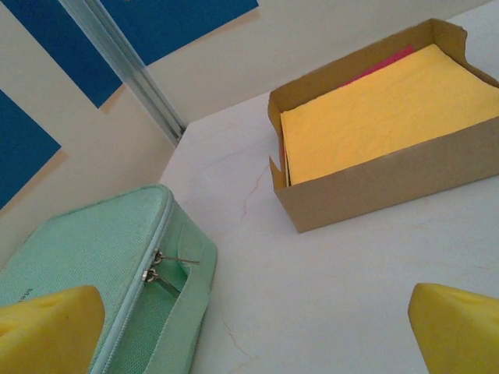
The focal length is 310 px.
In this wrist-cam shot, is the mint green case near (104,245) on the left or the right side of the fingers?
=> left
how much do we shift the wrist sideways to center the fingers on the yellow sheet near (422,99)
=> 17.3 cm to the right
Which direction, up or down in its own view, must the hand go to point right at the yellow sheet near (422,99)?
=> up
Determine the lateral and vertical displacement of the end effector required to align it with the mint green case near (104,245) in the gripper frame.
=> 12.8 cm to the left, then 8.8 cm down
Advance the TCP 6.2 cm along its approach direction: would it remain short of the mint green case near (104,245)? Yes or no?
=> yes
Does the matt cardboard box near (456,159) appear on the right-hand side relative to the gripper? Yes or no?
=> yes
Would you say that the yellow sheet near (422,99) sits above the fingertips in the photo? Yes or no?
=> yes
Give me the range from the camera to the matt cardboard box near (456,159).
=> 22.8 cm
